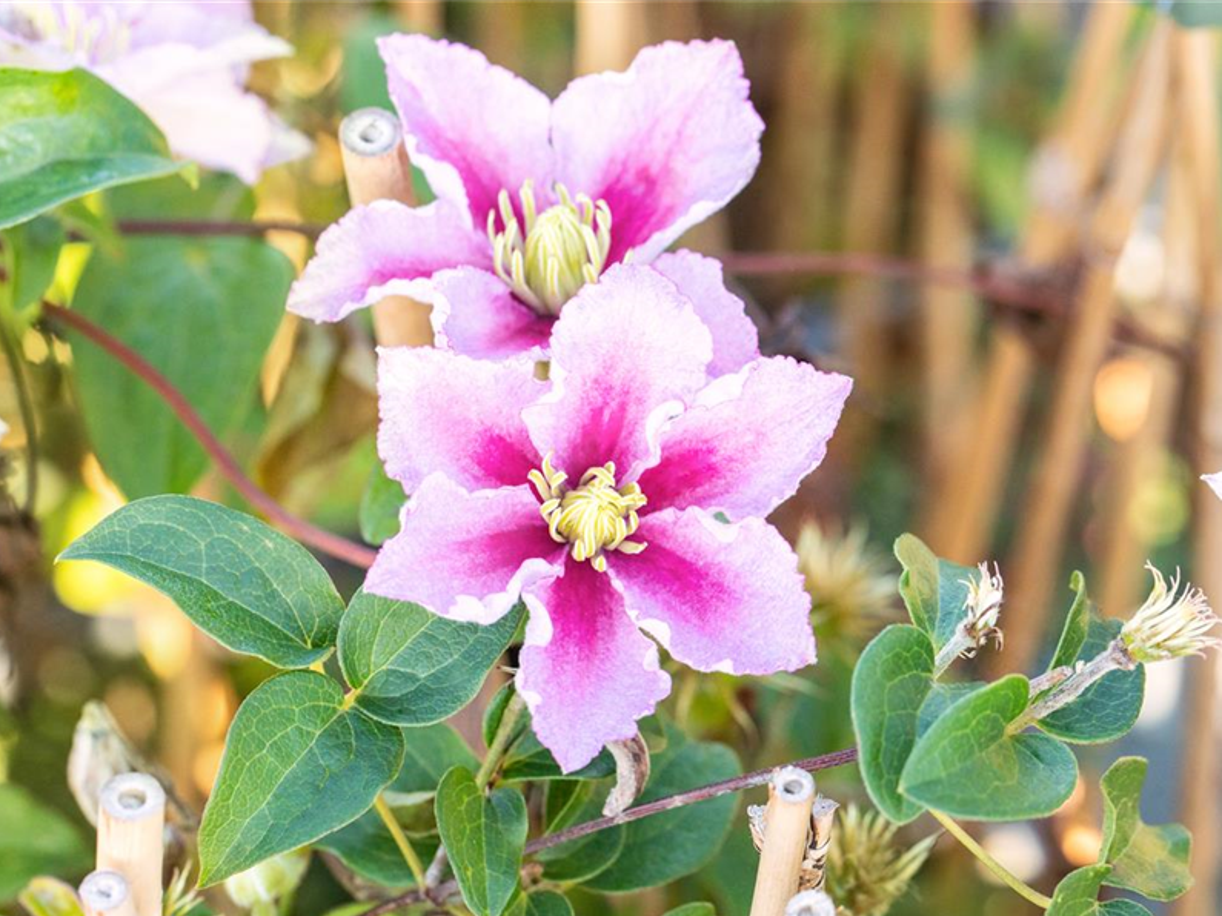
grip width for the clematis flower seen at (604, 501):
9.0 cm.
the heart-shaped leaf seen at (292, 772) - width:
2.9 cm.
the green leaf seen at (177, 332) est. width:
5.3 cm.
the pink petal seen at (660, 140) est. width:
3.8 cm.
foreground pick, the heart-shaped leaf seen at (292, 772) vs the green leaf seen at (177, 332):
The heart-shaped leaf.
